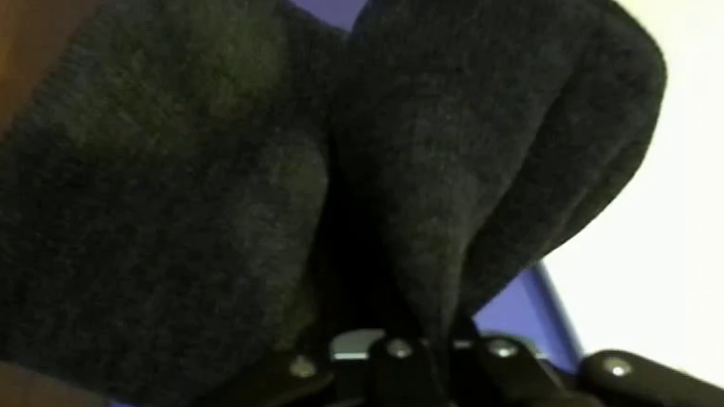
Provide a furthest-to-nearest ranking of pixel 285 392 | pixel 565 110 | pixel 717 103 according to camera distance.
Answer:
pixel 717 103 → pixel 565 110 → pixel 285 392

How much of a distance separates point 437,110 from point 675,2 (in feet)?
1.994

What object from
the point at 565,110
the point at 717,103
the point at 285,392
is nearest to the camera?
the point at 285,392

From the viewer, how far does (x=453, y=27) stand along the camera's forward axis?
14.9cm

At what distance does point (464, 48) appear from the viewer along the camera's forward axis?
148mm

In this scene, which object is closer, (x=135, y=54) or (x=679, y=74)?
(x=135, y=54)

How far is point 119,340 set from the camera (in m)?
0.140

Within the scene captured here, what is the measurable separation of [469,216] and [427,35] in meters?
0.039

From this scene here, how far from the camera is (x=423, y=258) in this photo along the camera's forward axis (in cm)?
13.7

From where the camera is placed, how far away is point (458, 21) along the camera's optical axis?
0.149 meters

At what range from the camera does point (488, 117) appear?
0.478ft

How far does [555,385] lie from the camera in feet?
0.393

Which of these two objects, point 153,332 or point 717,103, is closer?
point 153,332

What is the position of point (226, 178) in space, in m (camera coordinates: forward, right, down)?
(0.145, -0.029, -0.005)

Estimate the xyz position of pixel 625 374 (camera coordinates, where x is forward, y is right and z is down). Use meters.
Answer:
(0.122, 0.045, 0.030)

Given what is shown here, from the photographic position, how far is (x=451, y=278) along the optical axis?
13.9 centimetres

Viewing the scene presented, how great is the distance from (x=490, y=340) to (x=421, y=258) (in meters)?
0.021

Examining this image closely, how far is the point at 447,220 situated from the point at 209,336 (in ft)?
0.178

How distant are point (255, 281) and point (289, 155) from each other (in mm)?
29

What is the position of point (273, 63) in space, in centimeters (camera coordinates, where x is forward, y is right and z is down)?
(15.7, -2.0, -3.2)

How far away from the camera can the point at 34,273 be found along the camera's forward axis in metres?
0.133

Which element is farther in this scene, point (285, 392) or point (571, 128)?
point (571, 128)

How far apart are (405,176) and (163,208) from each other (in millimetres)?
50
